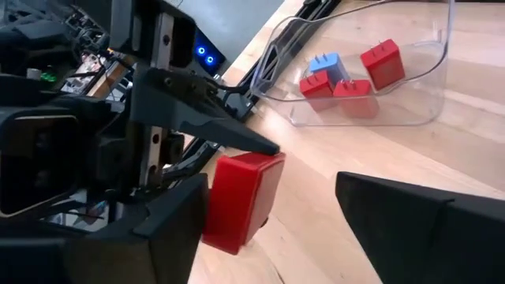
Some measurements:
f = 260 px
Tell me how much farther the gripper must advance to line up with the red block at pixel [381, 59].
Options: 178 mm | 269 mm | 118 mm
Answer:
269 mm
